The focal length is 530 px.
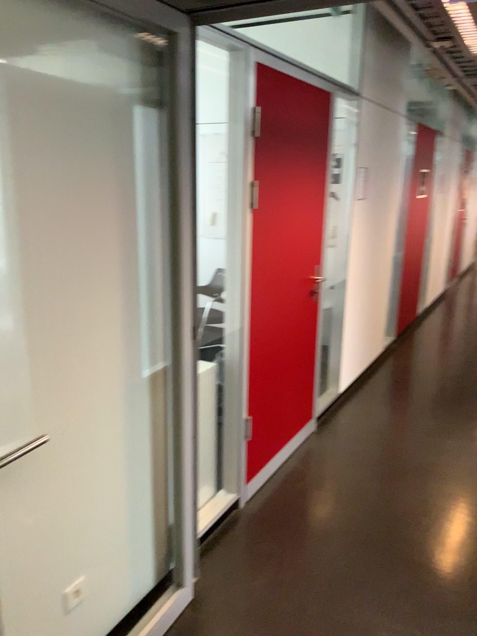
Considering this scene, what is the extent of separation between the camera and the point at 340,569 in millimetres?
2275

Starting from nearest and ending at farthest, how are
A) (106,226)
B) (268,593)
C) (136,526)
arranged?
(106,226), (136,526), (268,593)

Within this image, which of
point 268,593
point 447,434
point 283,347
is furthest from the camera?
point 447,434

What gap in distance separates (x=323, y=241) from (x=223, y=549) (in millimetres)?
2020

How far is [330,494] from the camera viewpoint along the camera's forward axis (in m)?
2.82

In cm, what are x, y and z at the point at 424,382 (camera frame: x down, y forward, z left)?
(58, 433, -153)

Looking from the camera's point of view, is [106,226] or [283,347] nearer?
[106,226]

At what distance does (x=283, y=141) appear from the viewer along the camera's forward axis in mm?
2535

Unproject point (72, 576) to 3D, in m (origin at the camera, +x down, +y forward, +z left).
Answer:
(0.84, 1.67, 0.52)

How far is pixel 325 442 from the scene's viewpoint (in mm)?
3367

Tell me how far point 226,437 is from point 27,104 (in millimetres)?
1725

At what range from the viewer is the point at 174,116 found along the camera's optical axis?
1.77 metres

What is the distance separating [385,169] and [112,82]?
3.40 m

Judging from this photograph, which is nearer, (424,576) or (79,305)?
(79,305)

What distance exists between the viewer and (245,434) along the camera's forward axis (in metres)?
2.67

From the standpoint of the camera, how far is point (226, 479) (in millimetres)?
2602

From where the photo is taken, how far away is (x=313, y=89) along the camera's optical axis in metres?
2.77

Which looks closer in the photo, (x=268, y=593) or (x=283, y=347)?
(x=268, y=593)

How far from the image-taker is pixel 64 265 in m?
1.48

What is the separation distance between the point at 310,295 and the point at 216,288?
1.30 meters

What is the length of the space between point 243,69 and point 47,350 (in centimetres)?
144

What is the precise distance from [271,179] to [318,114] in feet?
2.38

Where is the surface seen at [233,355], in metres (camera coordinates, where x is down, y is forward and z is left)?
(0.21, 2.46, 0.02)
